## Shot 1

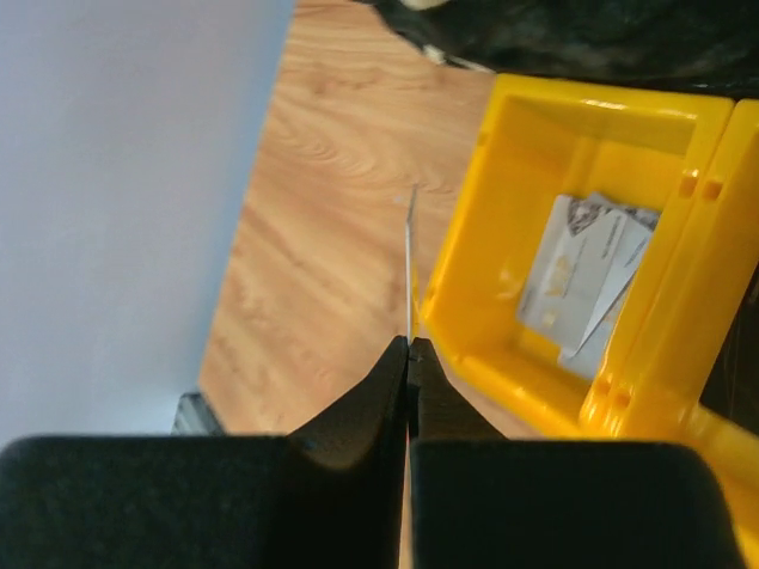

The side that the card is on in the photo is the right.
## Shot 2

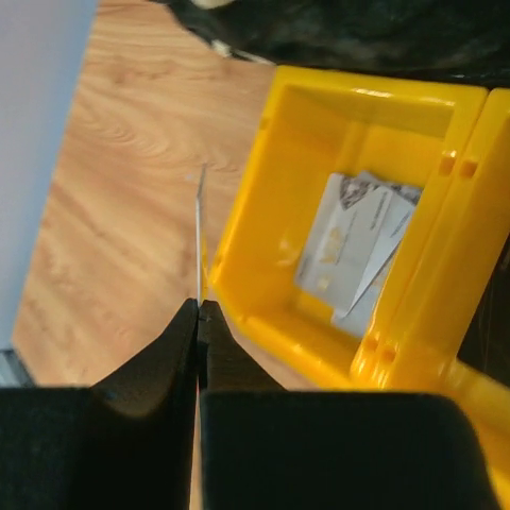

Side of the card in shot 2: right.
